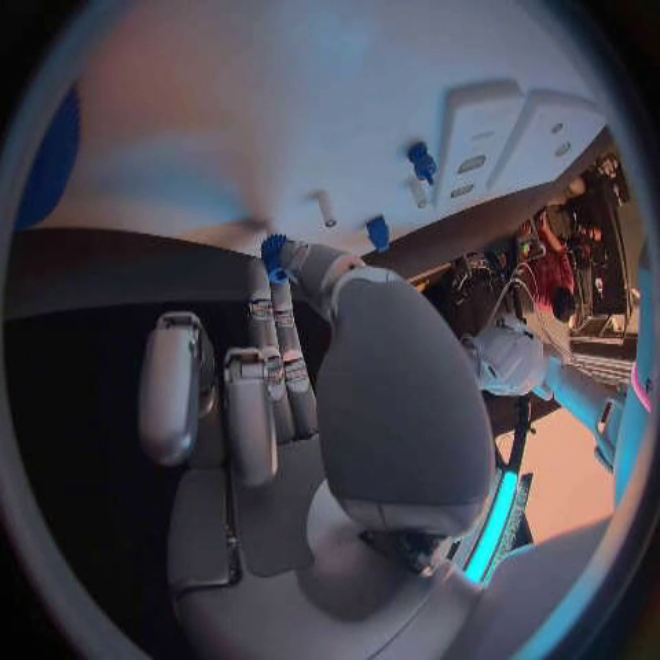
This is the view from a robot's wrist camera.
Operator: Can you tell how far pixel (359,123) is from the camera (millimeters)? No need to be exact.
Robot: 67
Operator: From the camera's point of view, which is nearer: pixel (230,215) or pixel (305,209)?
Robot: pixel (230,215)
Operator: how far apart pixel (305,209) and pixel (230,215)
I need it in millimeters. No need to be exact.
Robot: 52
